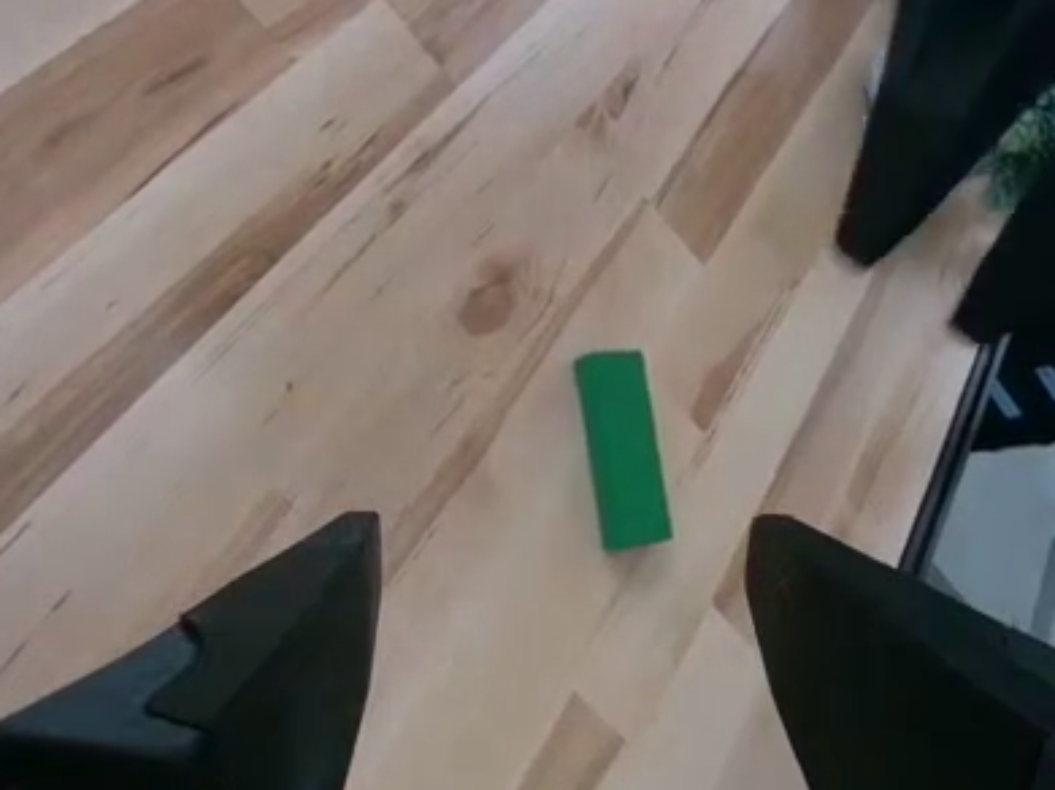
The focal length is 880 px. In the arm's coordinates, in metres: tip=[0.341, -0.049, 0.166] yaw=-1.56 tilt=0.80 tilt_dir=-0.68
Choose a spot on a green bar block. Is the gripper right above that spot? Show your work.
Green bar block: pixel (607, 372)
Going straight down, the gripper lands at: (202, 593)
Error right in the image ≈ 0.146 m
Error up in the image ≈ 0.086 m
Image right, in the arm's axes = (cos(yaw), sin(yaw)) = (cos(-1.56), sin(-1.56)) = (0.011, -1.000)
Image up, in the arm's axes = (-sin(yaw), cos(yaw)) = (1.000, 0.011)
Move = error right × image right + error up × image up = 0.146 × (0.011, -1.000) + 0.086 × (1.000, 0.011) = (0.088, -0.145) m
Target = tip + move = (0.341, -0.049) + (0.088, -0.145) = (0.429, -0.194) m
Length of the move = √(0.088² + (-0.145)²) = 0.170 m
Lined up (within 0.02 m)? 0.170 ≥ 0.02, so no
